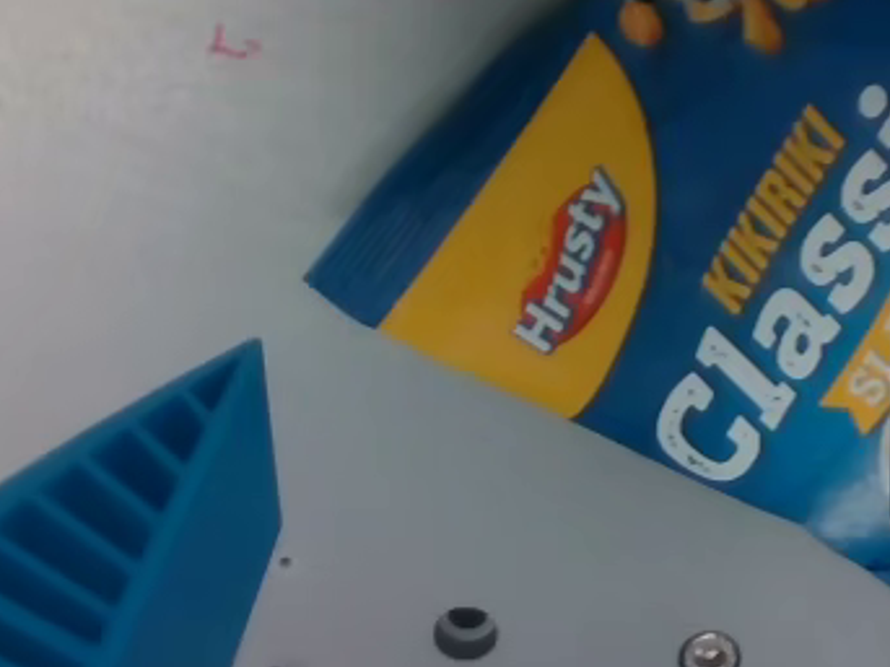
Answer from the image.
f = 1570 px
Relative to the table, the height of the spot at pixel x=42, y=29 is 0.0in.
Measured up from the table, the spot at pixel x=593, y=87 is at 1.3in.
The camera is 14.9in above the table.
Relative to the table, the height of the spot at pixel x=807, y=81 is 1.5in.
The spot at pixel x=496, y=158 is 1.4in above the table.
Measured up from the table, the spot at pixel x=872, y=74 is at 1.6in.
